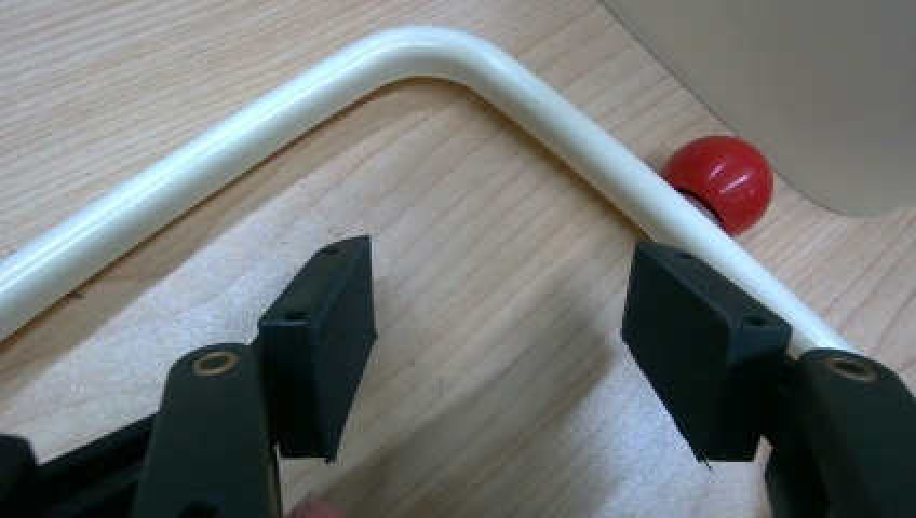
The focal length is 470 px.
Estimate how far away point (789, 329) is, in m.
0.061
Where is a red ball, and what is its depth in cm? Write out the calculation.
Pixel: (720, 182)
Endpoints: (687, 144), (763, 210)
Span in pixels = sqrt((763 - 687)^2 + (210 - 144)^2) = 101 px
Physical span ≈ 2.3 cm
Depth = focal length * physical span / span in pixels = 470 * 2.3 / 101 = 10.7 cm
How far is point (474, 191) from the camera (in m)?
0.120
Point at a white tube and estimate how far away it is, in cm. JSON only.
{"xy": [433, 55], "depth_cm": 11.4}
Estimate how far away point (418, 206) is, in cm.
11.7
